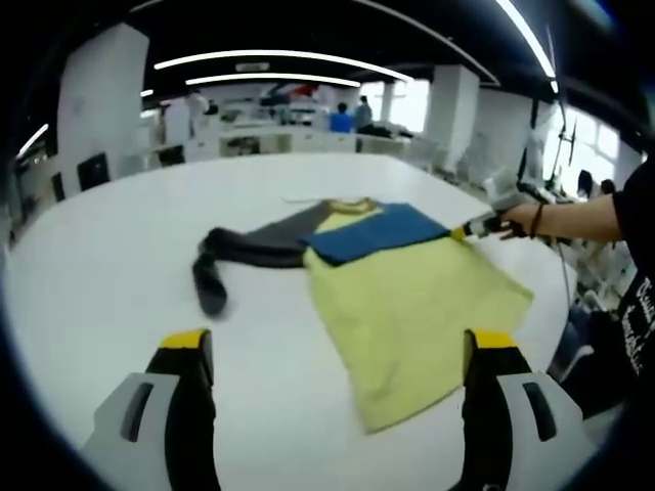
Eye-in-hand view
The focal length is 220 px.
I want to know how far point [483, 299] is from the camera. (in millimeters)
274 mm
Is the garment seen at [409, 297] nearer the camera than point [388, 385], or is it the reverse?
point [388, 385]
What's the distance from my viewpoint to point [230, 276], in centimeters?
27.3 cm
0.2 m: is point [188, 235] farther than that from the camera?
yes
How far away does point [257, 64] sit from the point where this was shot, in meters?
3.975 m
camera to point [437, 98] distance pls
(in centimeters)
344.0 cm
